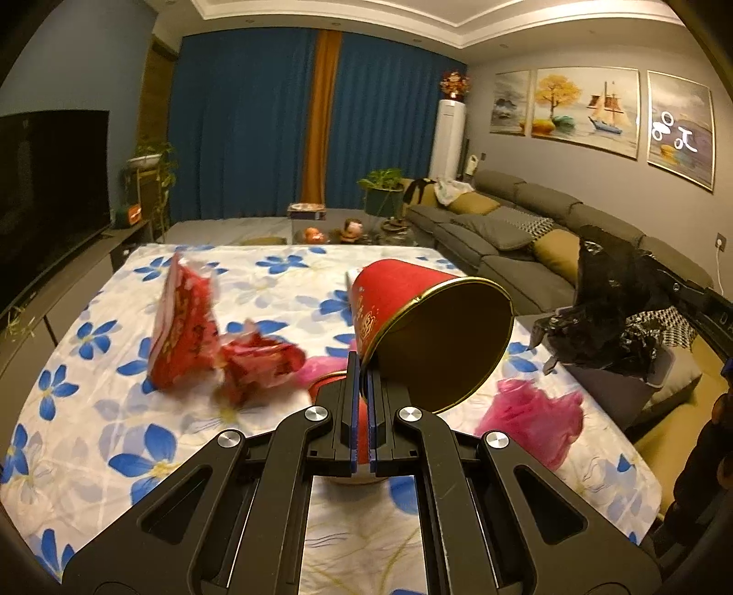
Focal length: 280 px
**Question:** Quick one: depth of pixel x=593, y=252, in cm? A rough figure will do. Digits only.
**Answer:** 13

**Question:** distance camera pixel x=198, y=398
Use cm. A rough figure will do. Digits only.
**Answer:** 23

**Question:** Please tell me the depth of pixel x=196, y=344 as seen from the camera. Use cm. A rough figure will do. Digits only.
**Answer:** 21

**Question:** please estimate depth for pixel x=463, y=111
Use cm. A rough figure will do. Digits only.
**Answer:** 266

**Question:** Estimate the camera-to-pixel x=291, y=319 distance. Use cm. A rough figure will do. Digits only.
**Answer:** 38

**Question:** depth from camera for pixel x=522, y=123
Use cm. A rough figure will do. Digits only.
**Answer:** 208

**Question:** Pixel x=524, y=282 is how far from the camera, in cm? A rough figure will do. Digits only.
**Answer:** 130

